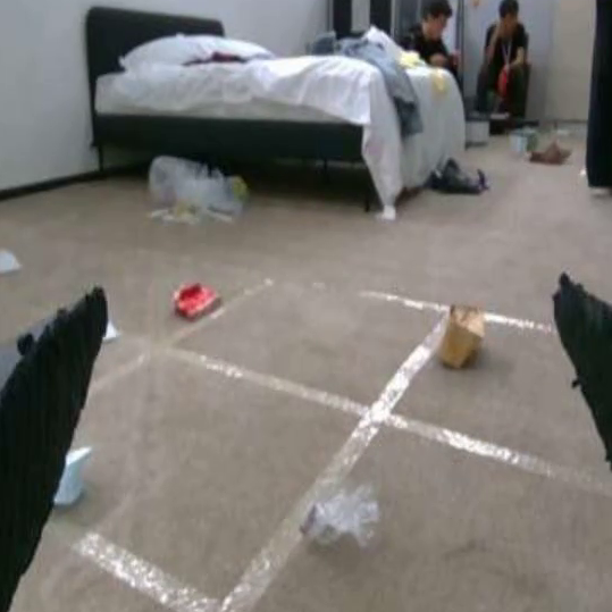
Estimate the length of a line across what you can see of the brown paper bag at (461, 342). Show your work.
Real size ≈ 15.2 cm
Edges: (455, 368), (471, 307)
Apparent size = sqrt((471 - 455)^2 + (368 - 307)^2) = 63 px
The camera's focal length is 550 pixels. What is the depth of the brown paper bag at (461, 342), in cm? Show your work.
Depth = focal length * real size / apparent size = 550 * 15.2 / 63 = 132.7 cm
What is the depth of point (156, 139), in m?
3.405
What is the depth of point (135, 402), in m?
1.209
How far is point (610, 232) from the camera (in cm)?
240.6
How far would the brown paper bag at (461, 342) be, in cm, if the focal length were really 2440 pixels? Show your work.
Depth = focal length * real size / apparent size = 2440 * 15.2 / 63 = 588.7 cm
